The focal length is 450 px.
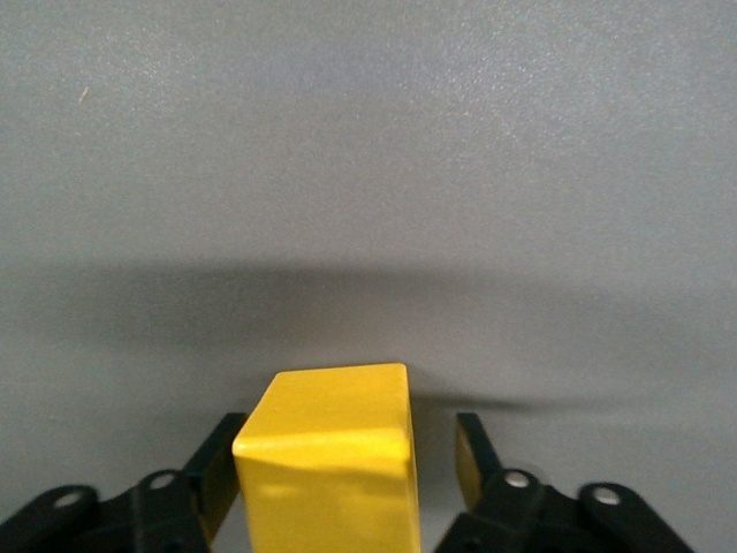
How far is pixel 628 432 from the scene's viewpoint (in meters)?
0.168

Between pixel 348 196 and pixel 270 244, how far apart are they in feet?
0.109

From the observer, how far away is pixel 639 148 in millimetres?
150

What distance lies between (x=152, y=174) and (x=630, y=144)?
0.167m

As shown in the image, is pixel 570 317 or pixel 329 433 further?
pixel 570 317

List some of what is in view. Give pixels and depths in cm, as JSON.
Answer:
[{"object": "block", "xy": [327, 461], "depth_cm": 11.5}]

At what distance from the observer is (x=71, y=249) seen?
0.165 m

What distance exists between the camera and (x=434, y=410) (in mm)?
170

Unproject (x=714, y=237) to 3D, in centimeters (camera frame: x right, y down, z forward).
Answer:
(12.0, -1.4, 15.4)

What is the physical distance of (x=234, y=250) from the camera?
16.2 cm

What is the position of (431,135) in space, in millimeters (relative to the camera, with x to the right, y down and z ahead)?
(20, -49, 152)

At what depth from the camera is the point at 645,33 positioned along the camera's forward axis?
0.472 feet

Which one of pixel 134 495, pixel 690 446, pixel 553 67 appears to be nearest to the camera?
pixel 134 495

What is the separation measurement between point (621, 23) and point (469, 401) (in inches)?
5.48

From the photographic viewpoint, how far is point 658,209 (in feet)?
0.503

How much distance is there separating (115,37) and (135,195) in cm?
5.3

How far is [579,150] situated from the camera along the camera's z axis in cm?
15.1

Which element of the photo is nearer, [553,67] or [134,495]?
[134,495]
